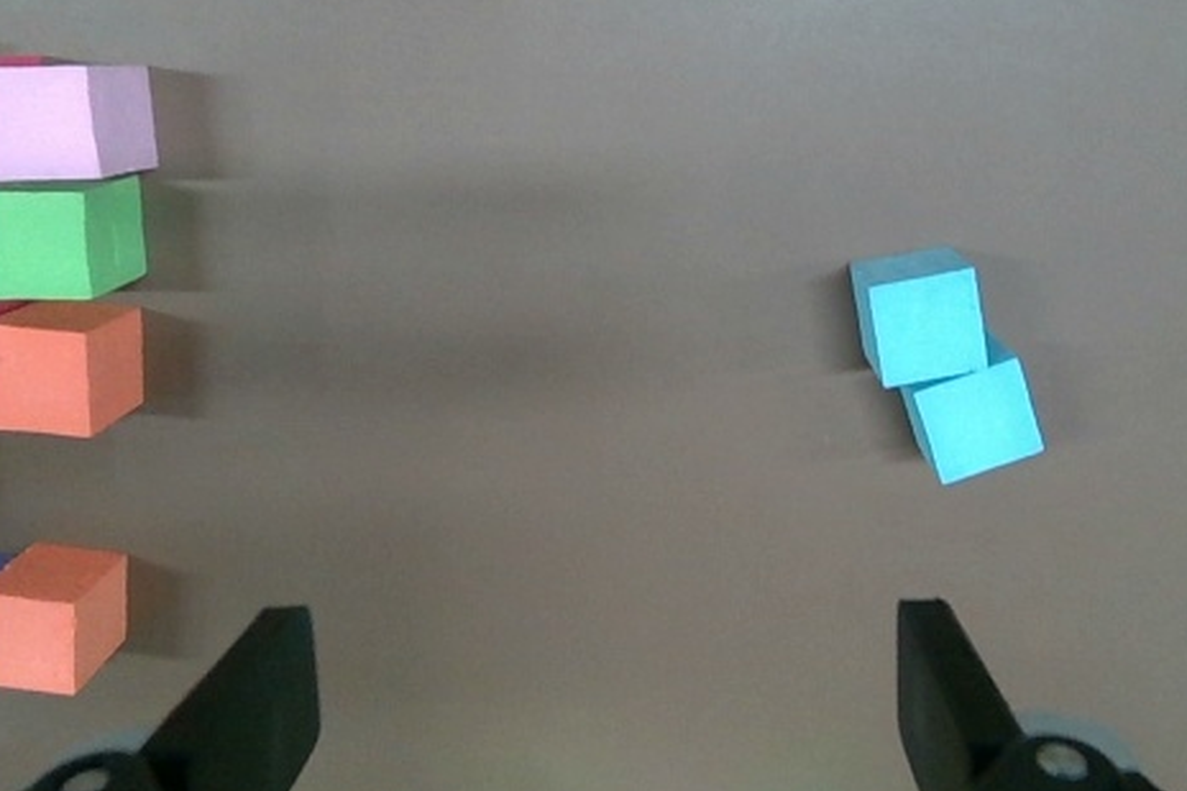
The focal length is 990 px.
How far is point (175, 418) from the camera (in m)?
0.612
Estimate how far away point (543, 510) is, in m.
0.624
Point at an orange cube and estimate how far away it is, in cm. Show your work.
Pixel: (49, 615)
Opposite edges: (49, 543), (49, 692)
Size in pixels = 692 - 543 = 149 px
Actual size: about 8.9 cm
Distance = focal length * actual size / size in pixels = 990 * 8.9 / 149 = 59.1 cm
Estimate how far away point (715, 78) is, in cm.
56.8
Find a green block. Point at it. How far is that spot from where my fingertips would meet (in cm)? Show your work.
Where the fingertips would meet: pixel (608, 615), depth: about 16.4 cm
Green block: pixel (57, 239), depth: about 52.5 cm
Ahead = object depth - fingertip depth = 52.5 - 16.4 = 36.1 cm
Right of the fingertips: about -31.8 cm
Down from the fingertips: about -6.8 cm
Total distance = sqrt(ahead^2 + right^2 + down^2) = sqrt(36.1^2 + (-31.8)^2 + (-6.8)^2) = 48.6 cm
